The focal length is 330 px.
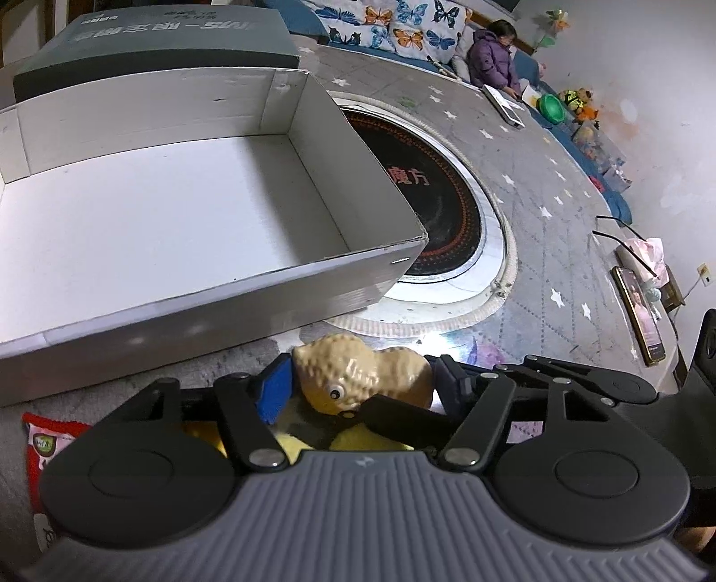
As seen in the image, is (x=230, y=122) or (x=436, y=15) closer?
(x=230, y=122)

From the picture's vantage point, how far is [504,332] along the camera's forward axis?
248 mm

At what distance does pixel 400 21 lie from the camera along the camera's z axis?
1403 mm

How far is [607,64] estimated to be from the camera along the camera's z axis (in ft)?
5.64

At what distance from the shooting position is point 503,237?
323mm

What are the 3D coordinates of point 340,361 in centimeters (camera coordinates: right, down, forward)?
(-1.0, 3.4, 12.8)

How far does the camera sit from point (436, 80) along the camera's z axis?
1.775 feet

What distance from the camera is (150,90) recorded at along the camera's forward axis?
170 mm

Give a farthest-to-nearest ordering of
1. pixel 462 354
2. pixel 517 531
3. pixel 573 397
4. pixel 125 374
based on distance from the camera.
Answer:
1. pixel 462 354
2. pixel 125 374
3. pixel 573 397
4. pixel 517 531

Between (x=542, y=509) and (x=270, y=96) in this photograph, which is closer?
(x=542, y=509)

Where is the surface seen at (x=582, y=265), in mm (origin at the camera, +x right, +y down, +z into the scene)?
(290, -15, 370)

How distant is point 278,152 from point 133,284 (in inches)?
6.33

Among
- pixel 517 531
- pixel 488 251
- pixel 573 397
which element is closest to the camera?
pixel 517 531

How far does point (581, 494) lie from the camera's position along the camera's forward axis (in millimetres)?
40

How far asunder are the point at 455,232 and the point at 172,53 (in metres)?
0.30

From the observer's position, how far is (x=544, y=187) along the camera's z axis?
44.8cm

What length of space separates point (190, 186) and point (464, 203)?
262mm

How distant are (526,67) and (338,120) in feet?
8.95

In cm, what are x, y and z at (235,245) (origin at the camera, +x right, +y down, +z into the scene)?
(-8.3, -1.9, 19.6)

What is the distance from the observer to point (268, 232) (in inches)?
8.30

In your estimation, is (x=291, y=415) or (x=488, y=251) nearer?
(x=291, y=415)

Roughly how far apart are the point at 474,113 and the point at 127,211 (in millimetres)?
538

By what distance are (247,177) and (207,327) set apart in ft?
0.47
